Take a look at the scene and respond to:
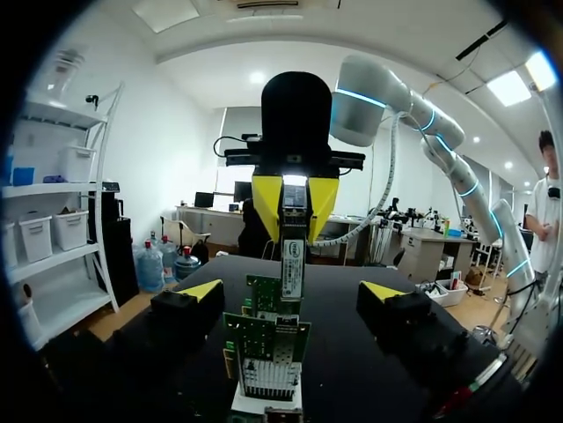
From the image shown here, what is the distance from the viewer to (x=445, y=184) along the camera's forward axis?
2.45m

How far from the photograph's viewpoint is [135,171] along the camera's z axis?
1509mm

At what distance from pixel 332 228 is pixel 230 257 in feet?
8.00

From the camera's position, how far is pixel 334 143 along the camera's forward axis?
2909 millimetres

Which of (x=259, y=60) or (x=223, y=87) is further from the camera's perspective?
(x=223, y=87)

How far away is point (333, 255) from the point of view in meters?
3.00

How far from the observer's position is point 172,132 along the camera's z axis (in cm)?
203.8

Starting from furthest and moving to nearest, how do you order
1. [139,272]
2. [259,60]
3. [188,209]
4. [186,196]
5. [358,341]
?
1. [186,196]
2. [188,209]
3. [259,60]
4. [139,272]
5. [358,341]

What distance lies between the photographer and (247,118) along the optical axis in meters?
2.95

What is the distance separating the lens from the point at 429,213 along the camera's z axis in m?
2.35

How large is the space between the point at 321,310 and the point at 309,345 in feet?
0.39

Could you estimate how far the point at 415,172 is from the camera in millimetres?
2751

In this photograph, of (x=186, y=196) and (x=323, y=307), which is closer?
(x=323, y=307)

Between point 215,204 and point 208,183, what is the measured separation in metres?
0.49

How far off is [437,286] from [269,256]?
189.1 centimetres

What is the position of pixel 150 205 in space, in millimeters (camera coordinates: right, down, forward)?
(-1768, -123, 1860)

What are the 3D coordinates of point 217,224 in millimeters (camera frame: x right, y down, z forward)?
(-1293, 156, 3121)
